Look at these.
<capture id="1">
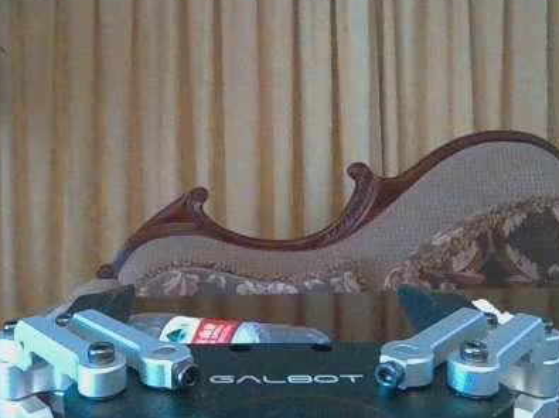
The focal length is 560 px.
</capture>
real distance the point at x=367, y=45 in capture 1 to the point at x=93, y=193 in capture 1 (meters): 1.4
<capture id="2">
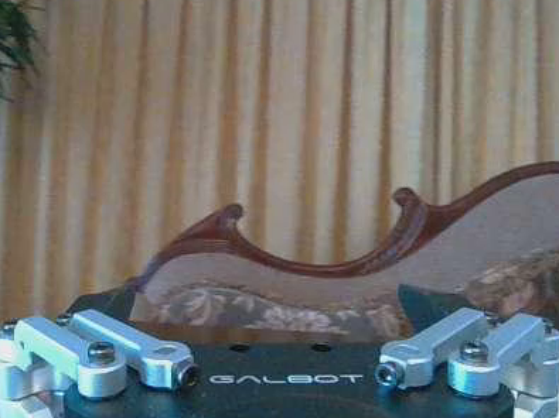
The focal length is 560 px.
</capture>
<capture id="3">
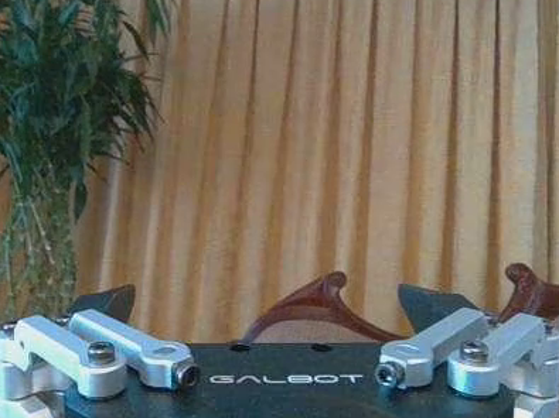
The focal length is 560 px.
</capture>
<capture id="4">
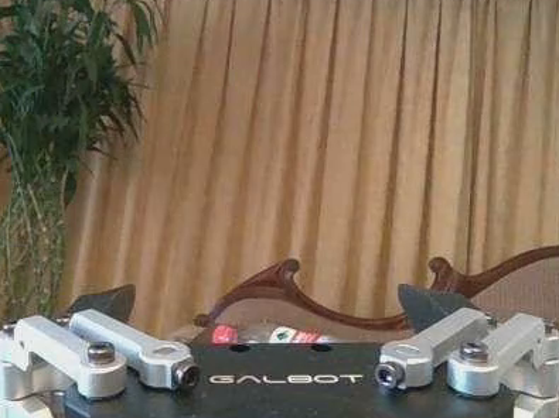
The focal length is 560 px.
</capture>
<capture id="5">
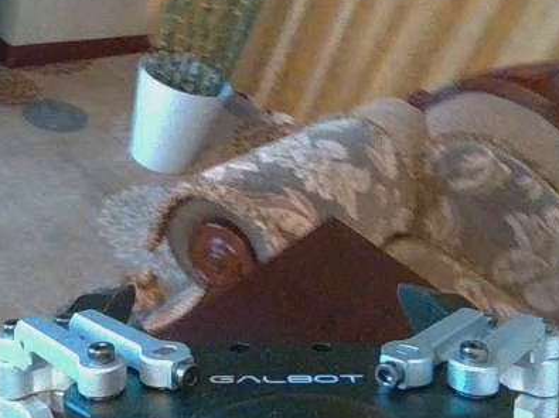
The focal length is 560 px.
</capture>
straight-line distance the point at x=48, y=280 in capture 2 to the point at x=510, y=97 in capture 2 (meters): 2.1
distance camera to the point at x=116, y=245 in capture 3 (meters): 2.5
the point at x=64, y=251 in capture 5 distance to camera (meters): 1.5
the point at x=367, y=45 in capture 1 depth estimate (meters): 2.4
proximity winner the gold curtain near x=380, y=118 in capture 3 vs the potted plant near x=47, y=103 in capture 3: potted plant
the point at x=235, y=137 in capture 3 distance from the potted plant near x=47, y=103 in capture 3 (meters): 0.9
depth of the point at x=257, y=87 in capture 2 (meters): 2.3
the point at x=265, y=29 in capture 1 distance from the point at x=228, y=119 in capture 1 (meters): 0.4
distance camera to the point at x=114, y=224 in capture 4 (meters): 2.8
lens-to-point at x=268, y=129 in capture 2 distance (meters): 2.3
